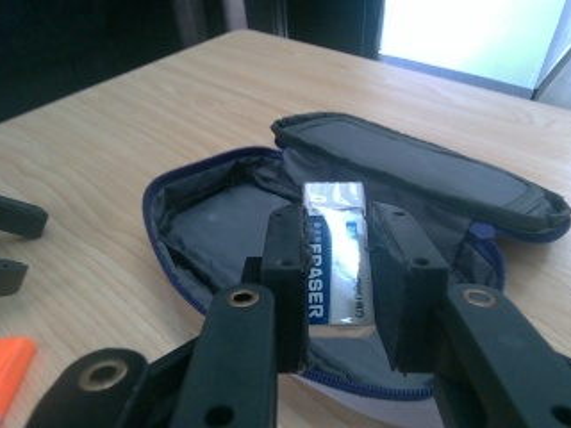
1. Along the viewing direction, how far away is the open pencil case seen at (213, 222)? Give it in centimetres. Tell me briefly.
The depth is 27.7cm.
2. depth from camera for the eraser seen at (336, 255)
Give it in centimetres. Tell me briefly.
Roughly 9.5cm from the viewpoint.
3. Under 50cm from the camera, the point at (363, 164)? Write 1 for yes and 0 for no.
1
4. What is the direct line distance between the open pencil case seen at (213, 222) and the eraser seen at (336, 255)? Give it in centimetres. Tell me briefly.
19.3cm
